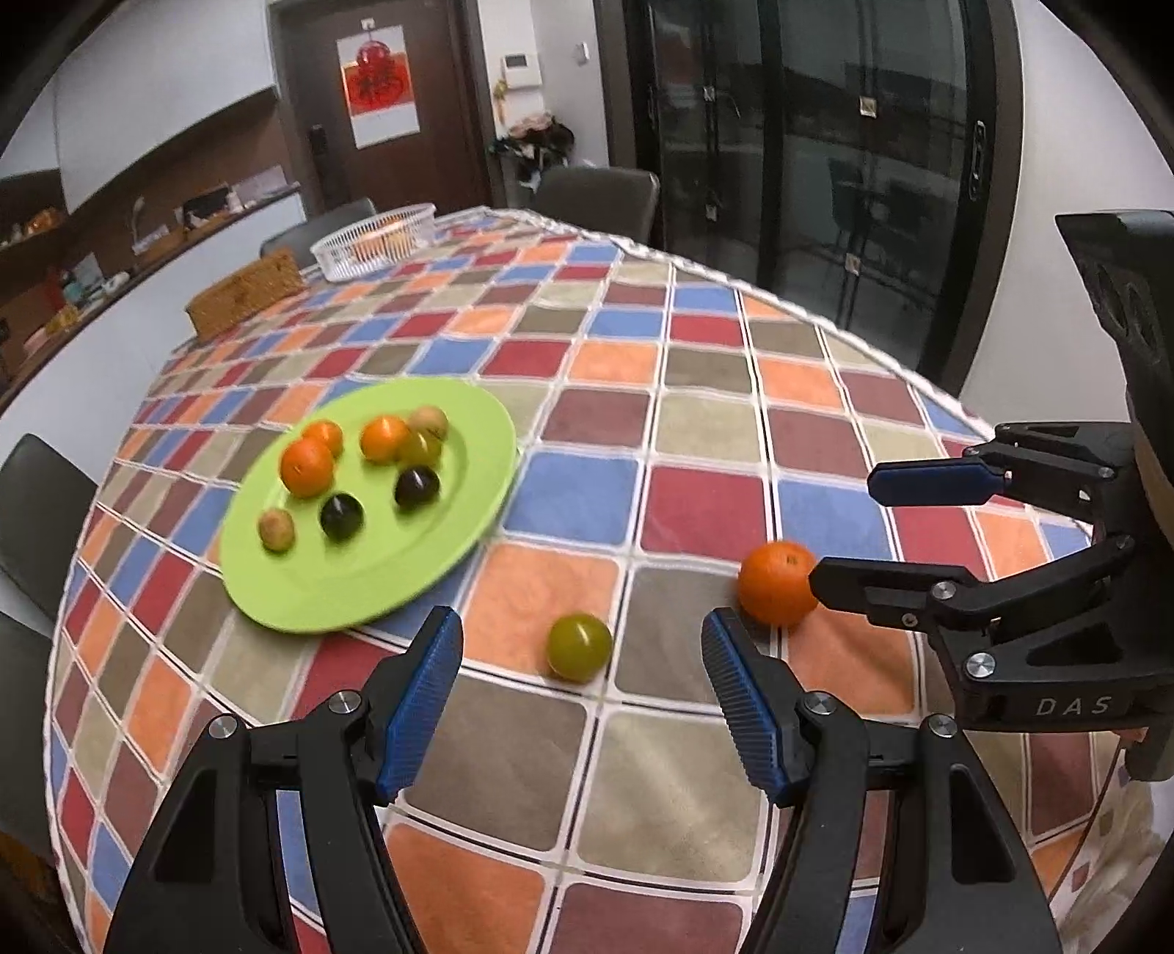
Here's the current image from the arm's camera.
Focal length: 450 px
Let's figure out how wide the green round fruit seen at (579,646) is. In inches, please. Around 1.1 in, I'd say.
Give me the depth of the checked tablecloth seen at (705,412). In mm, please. I'd say 307 mm.
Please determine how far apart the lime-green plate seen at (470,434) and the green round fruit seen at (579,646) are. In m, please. My estimate is 0.168 m.
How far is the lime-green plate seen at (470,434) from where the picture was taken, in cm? That's 28.8 cm.
